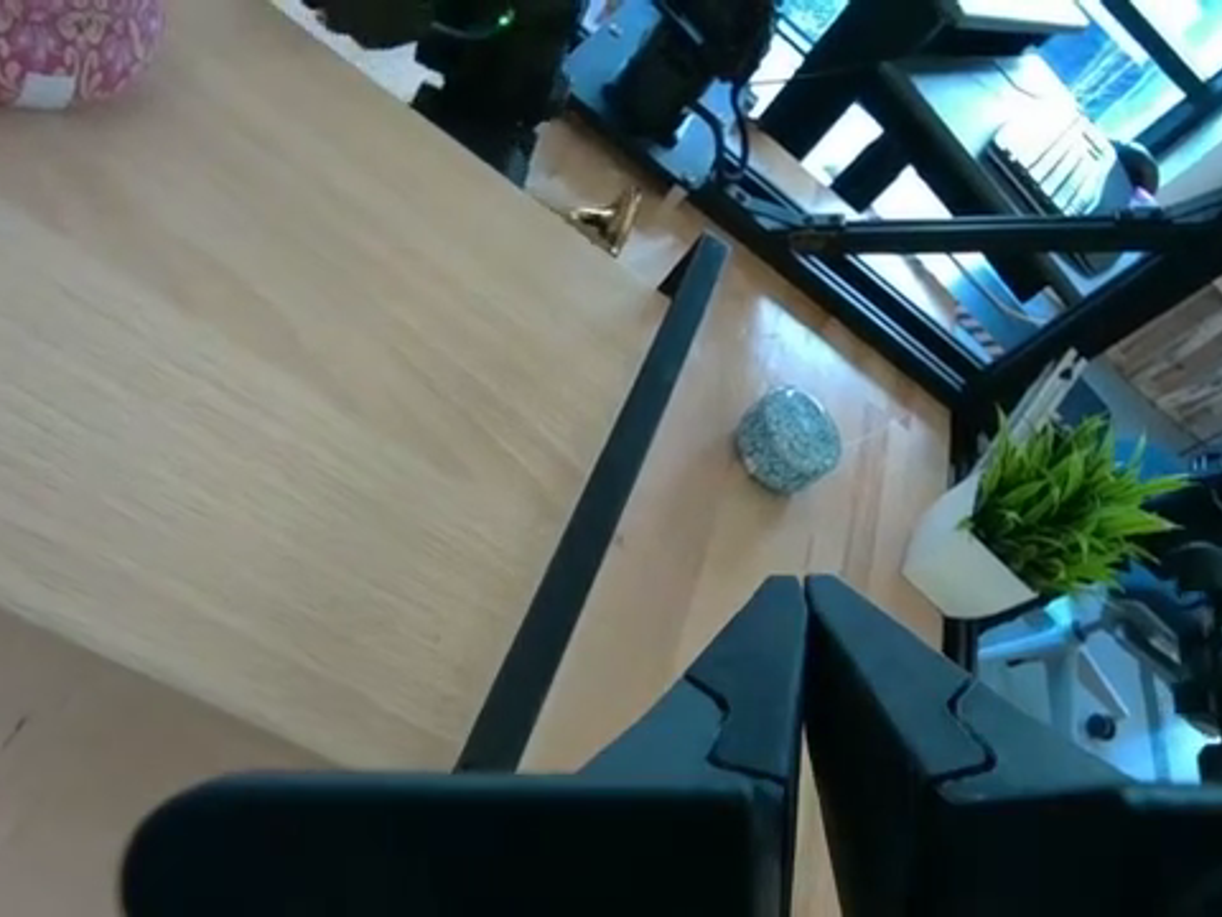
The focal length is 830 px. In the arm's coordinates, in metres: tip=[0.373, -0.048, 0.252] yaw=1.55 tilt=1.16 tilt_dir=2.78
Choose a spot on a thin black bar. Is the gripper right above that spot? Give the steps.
Thin black bar: at (505, 722)
Going straight down, the gripper lands at: (530, 774)
Error right in the image ~ -0.006 m
Error up in the image ~ 0.009 m
Image right, in the arm's axes = (cos(yaw), sin(yaw)) = (cos(1.55), sin(1.55)) = (0.021, 1.000)
Image up, in the arm's axes = (-sin(yaw), cos(yaw)) = (-1.000, 0.021)
Move = error right * image right + error up * image up = -0.006 * (0.021, 1.000) + 0.009 * (-1.000, 0.021) = (-0.009, -0.006) m
Goal = tip + move = (0.373, -0.048) + (-0.009, -0.006) = (0.364, -0.054) m
Length of the move = sqrt((-0.009)**2 + (-0.006)**2) = 0.011 m
Lined up (within 0.02 m)? 0.011 < 0.02, so yes
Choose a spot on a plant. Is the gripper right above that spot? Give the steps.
Plant: at (1060, 518)
Going straight down, the gripper lands at: (530, 774)
Error right in the image ~ 0.326 m
Error up in the image ~ 0.227 m
Image right, in the arm's axes = (cos(yaw), sin(yaw)) = (cos(1.55), sin(1.55)) = (0.021, 1.000)
Image up, in the arm's axes = (-sin(yaw), cos(yaw)) = (-1.000, 0.021)
Move = error right * image right + error up * image up = 0.326 * (0.021, 1.000) + 0.227 * (-1.000, 0.021) = (-0.220, 0.331) m
Goal = tip + move = (0.373, -0.048) + (-0.220, 0.331) = (0.153, 0.283) m
Length of the move = sqrt((-0.220)**2 + 0.331**2) = 0.397 m
Lined up (within 0.02 m)? 0.397 >= 0.02, so no
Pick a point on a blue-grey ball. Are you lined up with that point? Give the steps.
Blue-grey ball: at (790, 444)
Going straight down, the gripper lands at: (530, 774)
Error right in the image ~ 0.191 m
Error up in the image ~ 0.270 m
Image right, in the arm's axes = (cos(yaw), sin(yaw)) = (cos(1.55), sin(1.55)) = (0.021, 1.000)
Image up, in the arm's axes = (-sin(yaw), cos(yaw)) = (-1.000, 0.021)
Move = error right * image right + error up * image up = 0.191 * (0.021, 1.000) + 0.270 * (-1.000, 0.021) = (-0.266, 0.197) m
Goal = tip + move = (0.373, -0.048) + (-0.266, 0.197) = (0.107, 0.149) m
Length of the move = sqrt((-0.266)**2 + 0.197**2) = 0.331 m
Lined up (within 0.02 m)? 0.331 >= 0.02, so no
